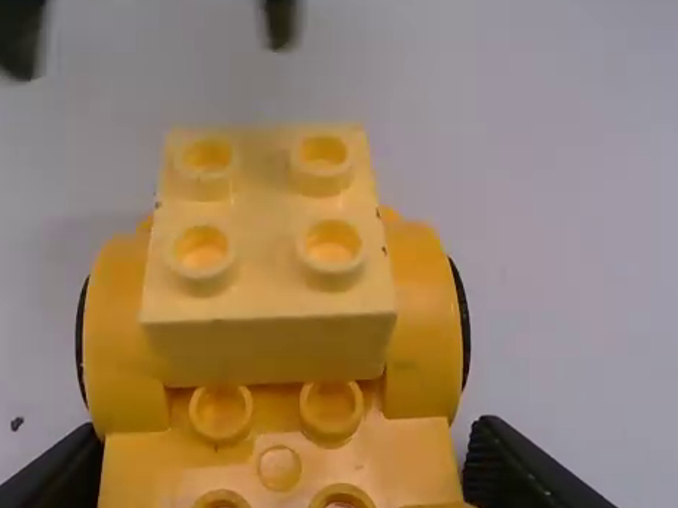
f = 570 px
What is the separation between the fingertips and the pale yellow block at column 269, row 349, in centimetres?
2.8
